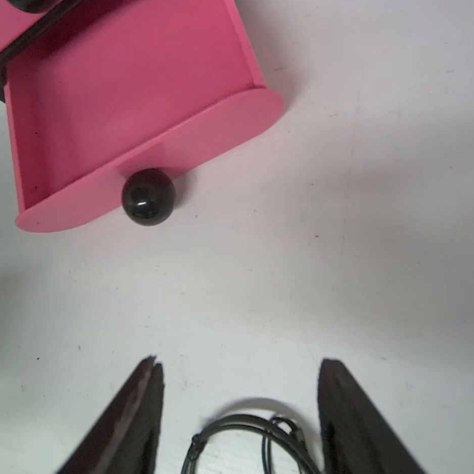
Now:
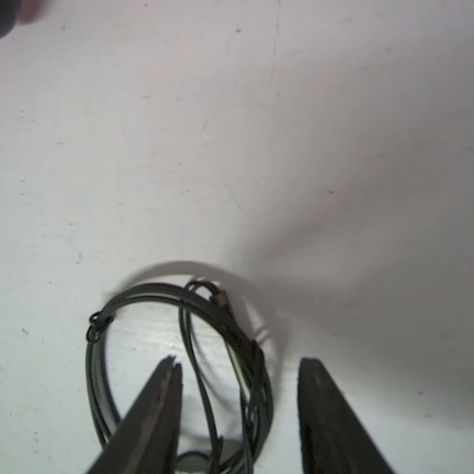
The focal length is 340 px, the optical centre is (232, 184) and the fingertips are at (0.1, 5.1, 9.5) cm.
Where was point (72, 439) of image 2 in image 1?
out of view
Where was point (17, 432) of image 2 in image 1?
out of view
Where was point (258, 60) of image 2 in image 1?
[330, 255]
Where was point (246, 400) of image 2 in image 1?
out of view
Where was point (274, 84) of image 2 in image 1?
[340, 274]
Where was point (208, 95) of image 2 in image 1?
[293, 275]
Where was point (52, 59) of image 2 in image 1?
[185, 234]
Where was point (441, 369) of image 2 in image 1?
out of view
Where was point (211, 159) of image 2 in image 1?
[294, 320]
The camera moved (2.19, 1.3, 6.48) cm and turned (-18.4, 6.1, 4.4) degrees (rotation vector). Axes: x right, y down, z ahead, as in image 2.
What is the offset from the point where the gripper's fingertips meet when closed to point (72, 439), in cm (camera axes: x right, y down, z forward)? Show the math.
Same point in image 1: out of view, so can't triangulate
Depth by eye: about 15.2 cm
Right of the camera: about -7.2 cm
Down from the camera: about 10.7 cm
Offset = (right, down, depth) - fingertips = (-7.2, 10.7, 15.2) - (0.1, 5.1, 9.5) = (-7.3, 5.6, 5.7) cm
If I closed now, would that point be between the fingertips? no
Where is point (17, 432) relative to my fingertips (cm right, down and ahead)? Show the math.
Same point in image 1: out of view, so can't triangulate
Depth by eye: about 16.2 cm
Right of the camera: about -10.3 cm
Down from the camera: about 11.1 cm
Offset = (right, down, depth) - fingertips = (-10.3, 11.1, 16.2) - (0.1, 5.1, 9.5) = (-10.4, 6.0, 6.7) cm
If I closed now, would that point be between the fingertips? no
